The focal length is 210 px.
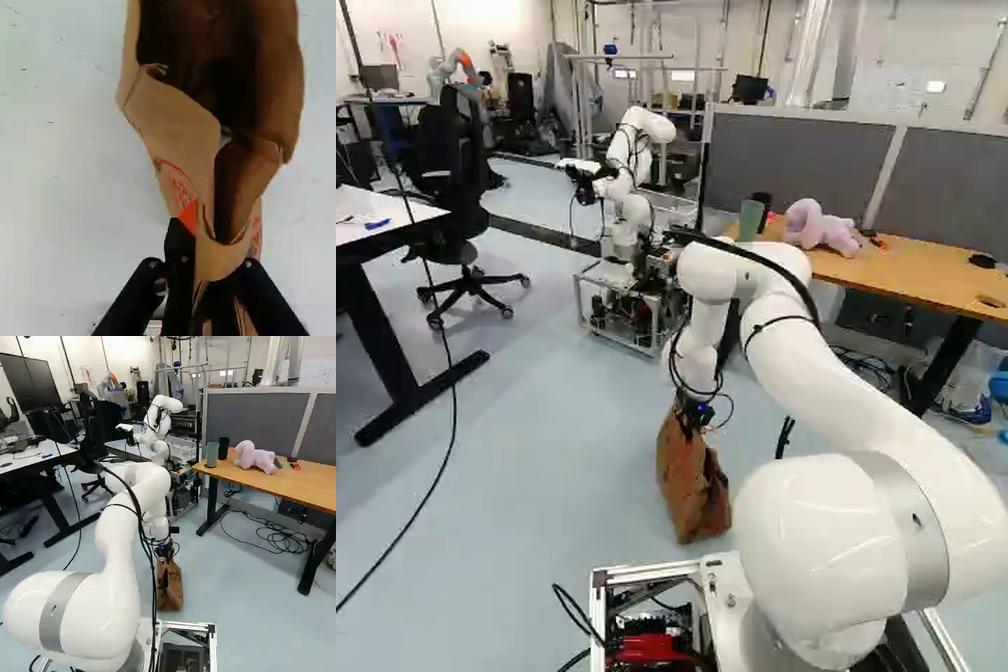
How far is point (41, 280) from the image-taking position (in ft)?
1.95

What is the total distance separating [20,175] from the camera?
0.49 metres

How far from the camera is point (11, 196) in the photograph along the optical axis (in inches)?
20.08

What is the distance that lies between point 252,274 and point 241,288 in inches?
0.48

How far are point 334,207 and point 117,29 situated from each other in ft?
1.78

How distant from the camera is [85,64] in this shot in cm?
38.6

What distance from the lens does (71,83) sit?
401 millimetres

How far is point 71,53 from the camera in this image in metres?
0.38

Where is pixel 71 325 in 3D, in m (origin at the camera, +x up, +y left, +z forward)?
(-0.484, 0.297, 0.646)

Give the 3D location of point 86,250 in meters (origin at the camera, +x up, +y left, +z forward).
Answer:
(-0.206, 0.200, 0.534)

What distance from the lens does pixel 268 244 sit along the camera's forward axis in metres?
0.45

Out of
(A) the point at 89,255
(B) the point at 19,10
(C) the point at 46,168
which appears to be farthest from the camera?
(A) the point at 89,255

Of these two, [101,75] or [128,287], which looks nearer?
[128,287]

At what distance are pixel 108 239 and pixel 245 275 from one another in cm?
45.6

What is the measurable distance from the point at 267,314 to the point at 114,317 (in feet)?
0.24

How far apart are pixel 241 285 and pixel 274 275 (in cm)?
48.1

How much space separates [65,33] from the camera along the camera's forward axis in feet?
1.23

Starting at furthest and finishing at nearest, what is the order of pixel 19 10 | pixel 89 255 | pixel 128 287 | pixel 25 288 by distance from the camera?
pixel 25 288
pixel 89 255
pixel 19 10
pixel 128 287

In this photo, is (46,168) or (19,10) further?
(46,168)

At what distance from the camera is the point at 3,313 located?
2.193 feet

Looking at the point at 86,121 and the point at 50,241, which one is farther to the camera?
the point at 50,241

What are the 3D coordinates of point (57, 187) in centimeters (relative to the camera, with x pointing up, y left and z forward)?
(-4.4, 23.5, 48.3)

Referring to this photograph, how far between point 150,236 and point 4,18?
1.585ft
